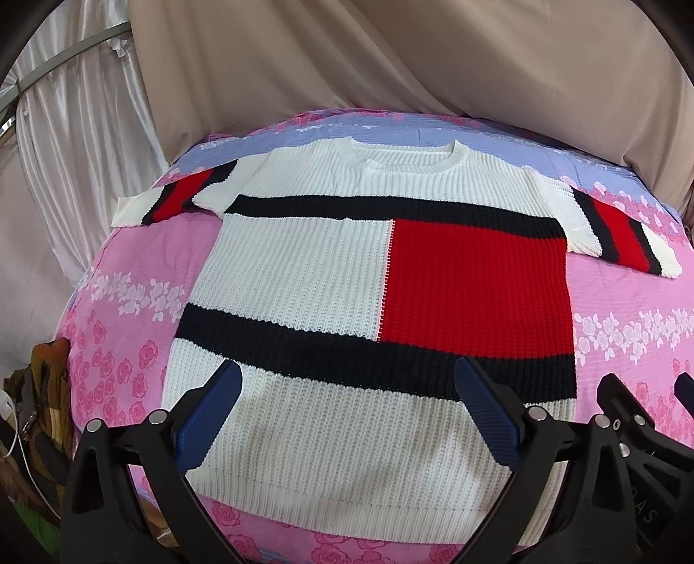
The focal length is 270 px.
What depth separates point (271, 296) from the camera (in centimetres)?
26.9

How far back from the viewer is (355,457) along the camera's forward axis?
182 millimetres

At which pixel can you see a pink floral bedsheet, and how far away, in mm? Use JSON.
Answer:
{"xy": [130, 278], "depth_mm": 331}

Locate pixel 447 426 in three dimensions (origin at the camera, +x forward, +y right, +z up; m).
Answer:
(0.187, 0.084, -0.118)

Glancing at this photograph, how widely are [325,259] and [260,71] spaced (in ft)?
1.789

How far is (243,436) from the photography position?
0.195 metres

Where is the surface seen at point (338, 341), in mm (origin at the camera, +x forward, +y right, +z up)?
(237, -7, -52)

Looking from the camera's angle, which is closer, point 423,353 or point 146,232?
point 423,353

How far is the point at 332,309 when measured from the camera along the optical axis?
0.840 ft

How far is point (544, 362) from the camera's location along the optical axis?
0.640 ft

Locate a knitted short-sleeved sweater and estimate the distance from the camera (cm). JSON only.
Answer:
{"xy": [304, 269], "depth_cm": 28.3}

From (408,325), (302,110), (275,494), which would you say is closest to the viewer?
(275,494)

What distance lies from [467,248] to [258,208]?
0.278m

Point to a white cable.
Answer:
(24, 458)

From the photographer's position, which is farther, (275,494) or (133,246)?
(133,246)

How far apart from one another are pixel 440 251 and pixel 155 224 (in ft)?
1.589

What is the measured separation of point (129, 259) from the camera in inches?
14.16

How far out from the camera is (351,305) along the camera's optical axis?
10.09 inches

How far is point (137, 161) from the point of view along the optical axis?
1.519 ft

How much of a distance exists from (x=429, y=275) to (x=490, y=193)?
0.598ft
